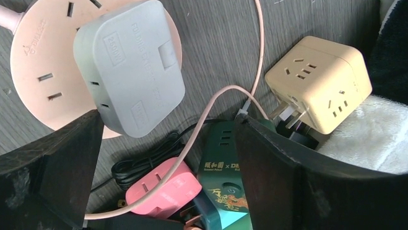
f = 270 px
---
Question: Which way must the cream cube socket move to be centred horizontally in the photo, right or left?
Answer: left

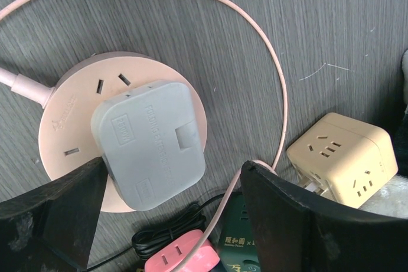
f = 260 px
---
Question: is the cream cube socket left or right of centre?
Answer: right

